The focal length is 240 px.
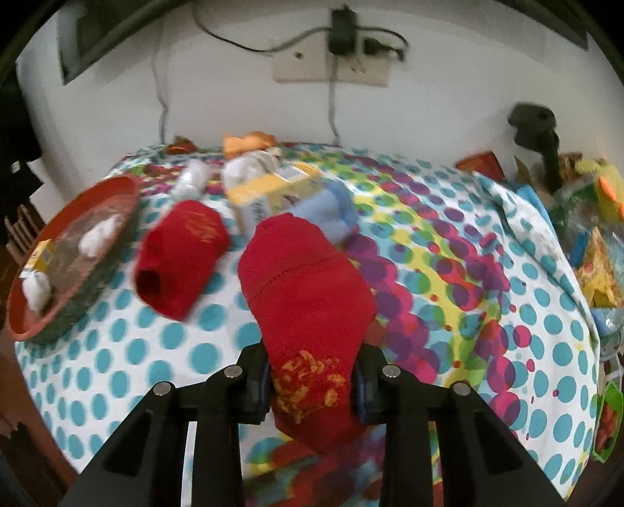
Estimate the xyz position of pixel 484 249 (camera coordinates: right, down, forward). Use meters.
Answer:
(0.179, -0.016, 0.202)

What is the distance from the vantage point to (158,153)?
1.274 ft

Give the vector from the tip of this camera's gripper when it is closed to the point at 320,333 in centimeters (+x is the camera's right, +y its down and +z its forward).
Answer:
(0.2, -1.1, -4.1)

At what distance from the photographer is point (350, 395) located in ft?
0.25

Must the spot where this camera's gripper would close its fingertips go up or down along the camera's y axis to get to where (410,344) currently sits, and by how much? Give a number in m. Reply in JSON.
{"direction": "down", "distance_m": 0.019}

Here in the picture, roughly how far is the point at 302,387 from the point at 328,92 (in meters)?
0.38

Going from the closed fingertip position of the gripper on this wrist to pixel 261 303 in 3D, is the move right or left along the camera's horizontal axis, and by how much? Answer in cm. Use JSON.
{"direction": "left", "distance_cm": 2.3}

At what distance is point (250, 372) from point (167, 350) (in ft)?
0.39

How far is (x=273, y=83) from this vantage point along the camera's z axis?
0.30 metres

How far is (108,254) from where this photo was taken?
0.18 meters

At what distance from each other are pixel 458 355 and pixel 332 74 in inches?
14.59

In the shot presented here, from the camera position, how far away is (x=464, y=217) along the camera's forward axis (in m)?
0.24

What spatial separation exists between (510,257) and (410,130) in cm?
23.8

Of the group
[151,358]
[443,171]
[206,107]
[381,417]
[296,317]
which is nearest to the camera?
[381,417]

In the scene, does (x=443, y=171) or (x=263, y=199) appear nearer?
(x=263, y=199)

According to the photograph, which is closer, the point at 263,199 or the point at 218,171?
the point at 263,199

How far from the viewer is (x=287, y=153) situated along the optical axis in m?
0.35

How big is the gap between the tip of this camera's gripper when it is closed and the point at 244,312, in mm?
70

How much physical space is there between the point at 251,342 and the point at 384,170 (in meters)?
0.28

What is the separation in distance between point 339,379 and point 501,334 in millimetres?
163

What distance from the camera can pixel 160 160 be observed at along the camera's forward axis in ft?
1.28

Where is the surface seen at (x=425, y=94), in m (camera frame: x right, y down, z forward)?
(0.165, -0.248, 0.255)

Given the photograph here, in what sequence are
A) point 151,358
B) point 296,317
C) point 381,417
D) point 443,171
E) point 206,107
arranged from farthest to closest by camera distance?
1. point 206,107
2. point 443,171
3. point 151,358
4. point 296,317
5. point 381,417

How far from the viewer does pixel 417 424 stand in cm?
5.1

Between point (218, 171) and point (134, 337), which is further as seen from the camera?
point (218, 171)

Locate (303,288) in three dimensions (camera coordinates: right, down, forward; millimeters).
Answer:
(-3, 10, 97)

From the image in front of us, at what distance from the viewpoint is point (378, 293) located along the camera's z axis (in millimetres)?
182
